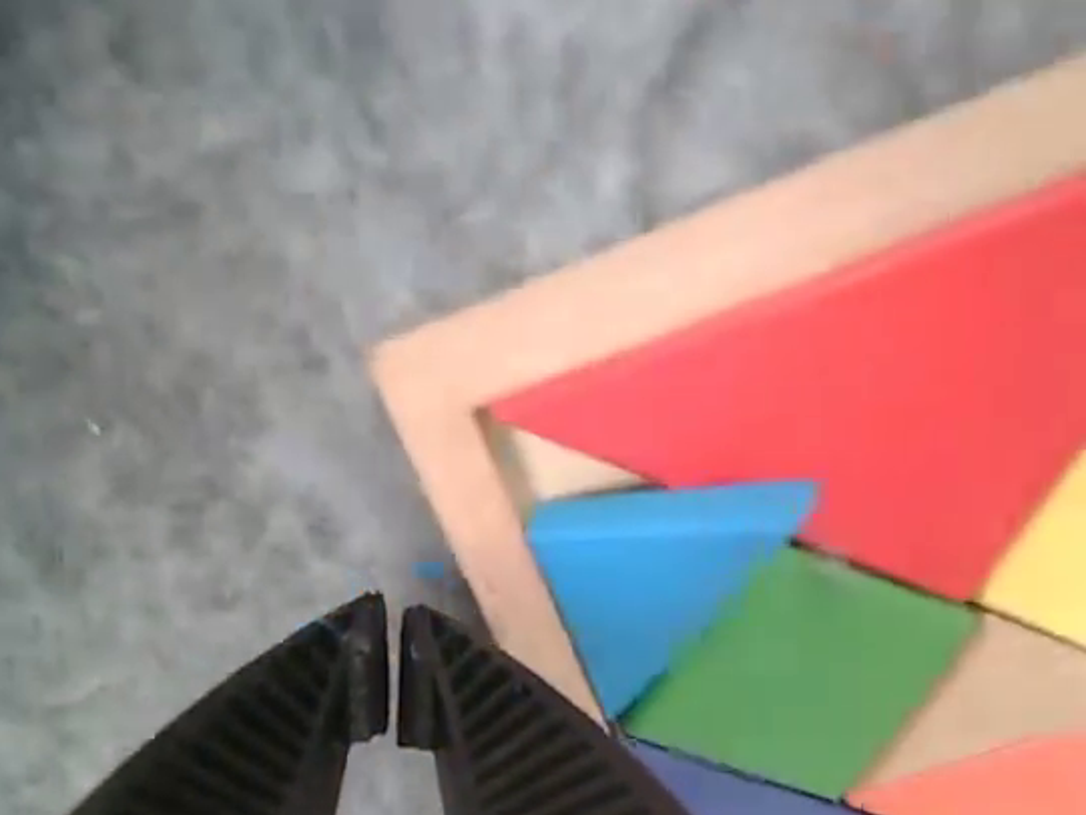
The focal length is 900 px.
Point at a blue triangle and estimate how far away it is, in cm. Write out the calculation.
Pixel: (665, 573)
Endpoints: (600, 494), (720, 607)
Apparent span = sqrt((720 - 600)**2 + (607 - 494)**2) = 165 px
Actual span ~ 2.1 cm
Depth = focal length * actual span / apparent span = 900 * 2.1 / 165 = 11.5 cm
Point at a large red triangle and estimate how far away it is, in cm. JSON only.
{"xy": [846, 384], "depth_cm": 10.7}
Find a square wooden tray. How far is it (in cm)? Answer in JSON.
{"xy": [440, 430], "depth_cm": 11.0}
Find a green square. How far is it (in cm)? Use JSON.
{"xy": [805, 673], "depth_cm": 12.2}
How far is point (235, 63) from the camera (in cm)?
10.0
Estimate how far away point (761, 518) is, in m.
0.11
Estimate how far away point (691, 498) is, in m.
0.11
